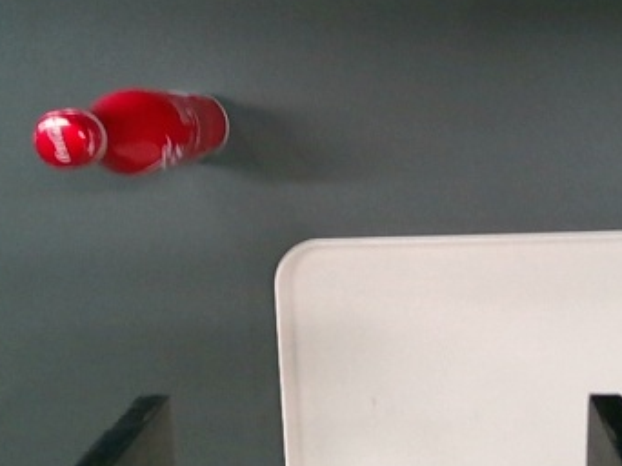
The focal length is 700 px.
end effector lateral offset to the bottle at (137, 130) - 148 millimetres left
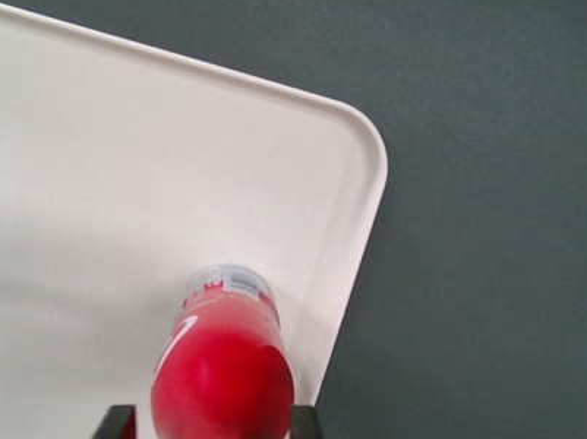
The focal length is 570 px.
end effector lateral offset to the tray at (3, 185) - 110 millimetres left
